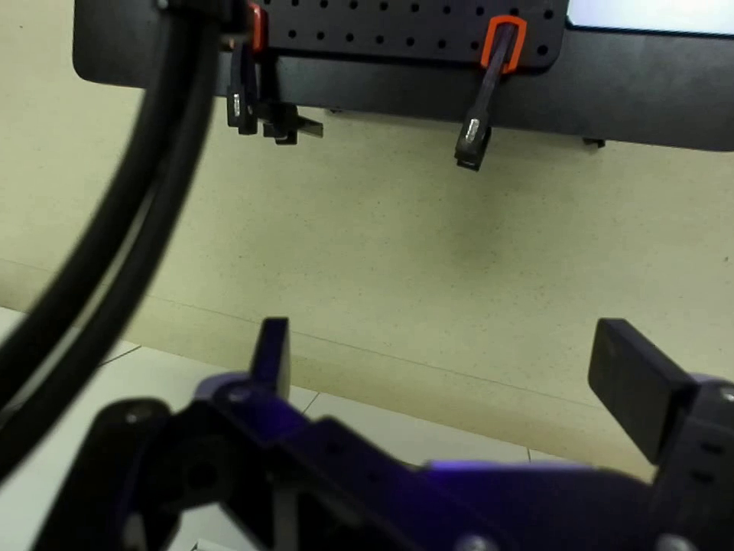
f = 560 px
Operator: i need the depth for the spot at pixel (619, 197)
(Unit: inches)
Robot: 44.1
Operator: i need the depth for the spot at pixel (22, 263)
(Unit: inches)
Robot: 54.5
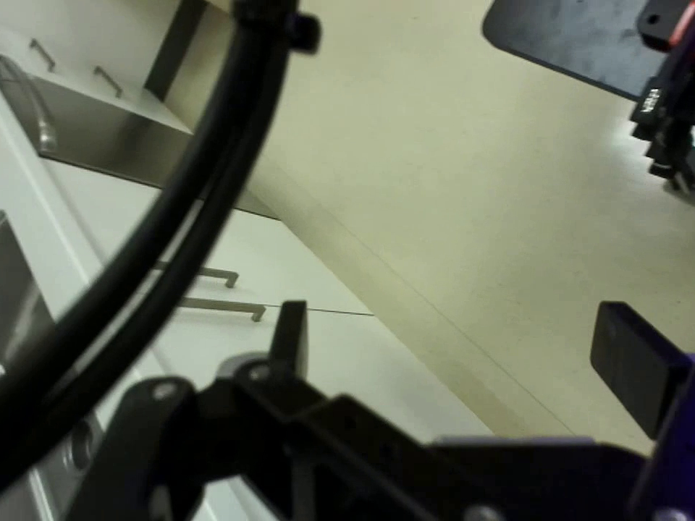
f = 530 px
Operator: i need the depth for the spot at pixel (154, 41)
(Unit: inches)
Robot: 85.1
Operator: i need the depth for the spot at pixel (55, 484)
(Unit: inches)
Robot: 40.8
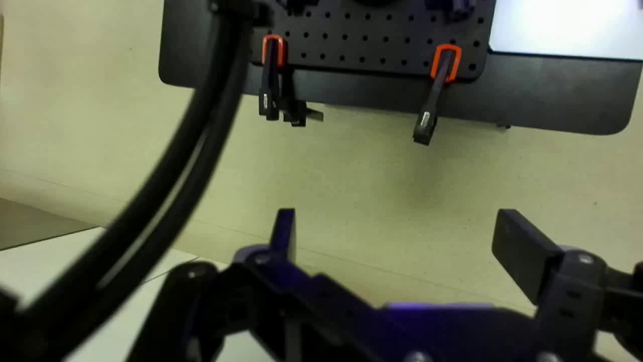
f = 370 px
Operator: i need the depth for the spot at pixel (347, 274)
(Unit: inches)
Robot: 49.0
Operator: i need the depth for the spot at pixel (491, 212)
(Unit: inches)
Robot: 43.6
